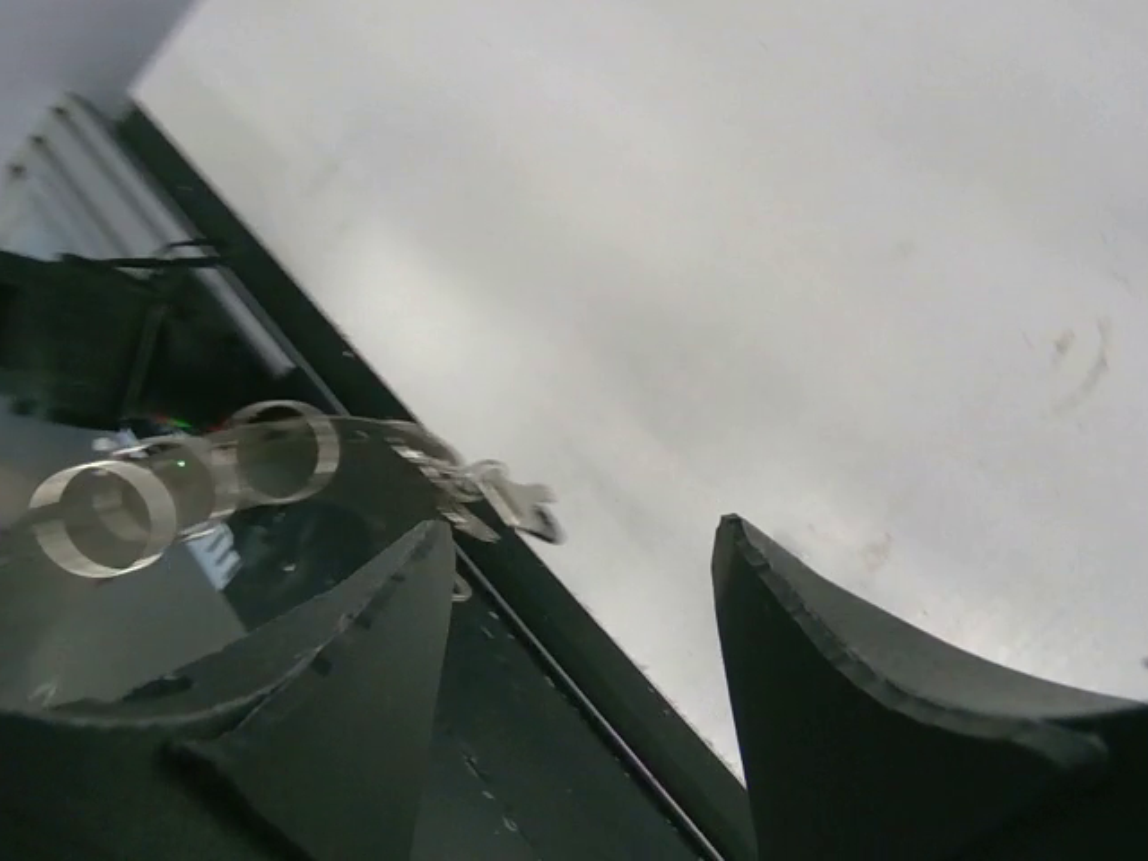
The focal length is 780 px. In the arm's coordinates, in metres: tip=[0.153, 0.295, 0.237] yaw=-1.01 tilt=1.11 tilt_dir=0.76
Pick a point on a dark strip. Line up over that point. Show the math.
Dark strip: pixel (621, 695)
Spot straight below the gripper: (766, 562)
Gap right in the image: about -0.071 m
Gap up in the image: about -0.062 m
Image right, in the arm's axes = (cos(yaw), sin(yaw)) = (cos(-1.01), sin(-1.01)) = (0.532, -0.847)
Image up, in the arm's axes = (-sin(yaw), cos(yaw)) = (0.847, 0.532)
Move = gap right * image right + gap up * image up = -0.071 * (0.532, -0.847) + (-0.062) * (0.847, 0.532) = (-0.090, 0.027) m
Goal = tip + move = (0.153, 0.295) + (-0.090, 0.027) = (0.063, 0.322) m
Distance to move = sqrt((-0.090)^2 + 0.027^2) = 0.094 m
Lined up already (within 0.02 m)? 0.094 >= 0.02, so no
